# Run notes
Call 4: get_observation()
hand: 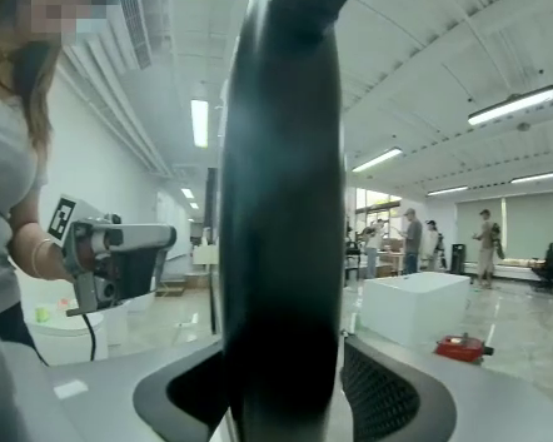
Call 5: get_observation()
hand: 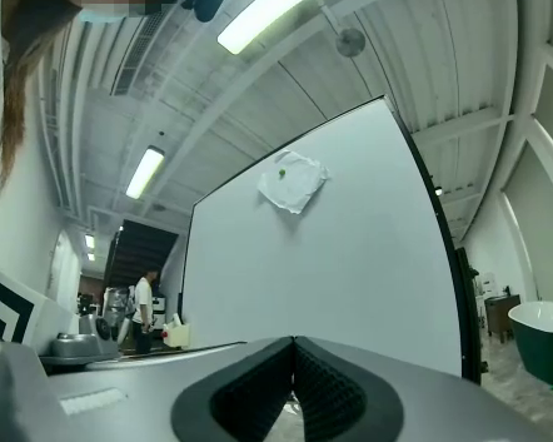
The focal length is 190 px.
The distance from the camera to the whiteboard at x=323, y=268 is 47 cm.
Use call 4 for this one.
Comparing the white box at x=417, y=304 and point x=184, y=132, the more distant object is point x=184, y=132.
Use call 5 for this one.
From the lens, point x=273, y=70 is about 136 cm away.
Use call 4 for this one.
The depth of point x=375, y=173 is 420 cm.
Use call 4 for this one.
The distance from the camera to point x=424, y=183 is 428 cm.
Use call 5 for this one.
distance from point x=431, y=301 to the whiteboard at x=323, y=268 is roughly 27 cm
